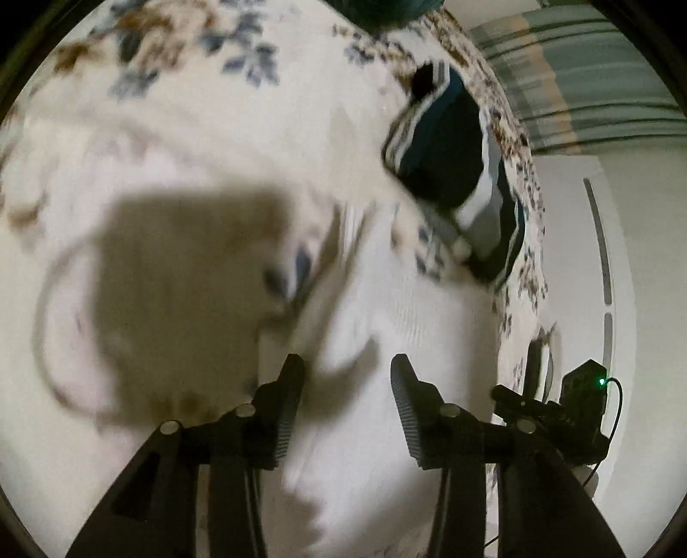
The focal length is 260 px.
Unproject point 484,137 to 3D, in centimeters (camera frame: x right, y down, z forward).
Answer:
(18.5, -20.3, 26.9)

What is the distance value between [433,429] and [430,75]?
14.65 inches

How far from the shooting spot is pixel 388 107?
0.766ft

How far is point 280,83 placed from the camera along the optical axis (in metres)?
0.152

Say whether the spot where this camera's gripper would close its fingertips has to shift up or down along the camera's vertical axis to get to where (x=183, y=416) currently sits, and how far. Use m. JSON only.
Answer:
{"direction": "down", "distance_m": 0.034}

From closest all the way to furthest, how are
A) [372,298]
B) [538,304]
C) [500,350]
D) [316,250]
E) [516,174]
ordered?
1. [316,250]
2. [372,298]
3. [500,350]
4. [516,174]
5. [538,304]

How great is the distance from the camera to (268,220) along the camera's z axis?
15.1 cm

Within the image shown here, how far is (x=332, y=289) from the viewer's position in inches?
6.98

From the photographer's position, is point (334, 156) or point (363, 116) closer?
point (334, 156)

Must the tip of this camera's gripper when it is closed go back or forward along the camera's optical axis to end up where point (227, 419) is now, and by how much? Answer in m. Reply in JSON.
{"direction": "back", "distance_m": 0.059}

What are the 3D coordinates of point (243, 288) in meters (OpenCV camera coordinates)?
(-0.058, -0.001, 0.141)

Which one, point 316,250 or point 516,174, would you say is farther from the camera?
point 516,174

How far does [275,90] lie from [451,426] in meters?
0.227

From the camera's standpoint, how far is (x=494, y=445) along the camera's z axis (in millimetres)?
64

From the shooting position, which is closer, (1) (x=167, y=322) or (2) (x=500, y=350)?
(1) (x=167, y=322)

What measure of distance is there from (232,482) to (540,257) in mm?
1040

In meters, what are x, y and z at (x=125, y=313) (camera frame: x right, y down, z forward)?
(-0.110, 0.011, 0.096)

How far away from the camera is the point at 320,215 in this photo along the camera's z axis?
0.177 metres

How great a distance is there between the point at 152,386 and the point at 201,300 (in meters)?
0.055

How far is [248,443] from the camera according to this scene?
0.219 ft

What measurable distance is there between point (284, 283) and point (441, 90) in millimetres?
253

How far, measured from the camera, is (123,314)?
9.5 centimetres

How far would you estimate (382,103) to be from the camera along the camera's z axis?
0.748 ft

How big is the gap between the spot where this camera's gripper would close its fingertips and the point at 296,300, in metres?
0.053

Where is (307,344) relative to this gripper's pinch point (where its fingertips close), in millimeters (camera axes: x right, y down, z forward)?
(-24, -1, 32)

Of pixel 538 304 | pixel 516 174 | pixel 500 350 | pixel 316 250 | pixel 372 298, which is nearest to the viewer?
pixel 316 250

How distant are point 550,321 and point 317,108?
999 mm
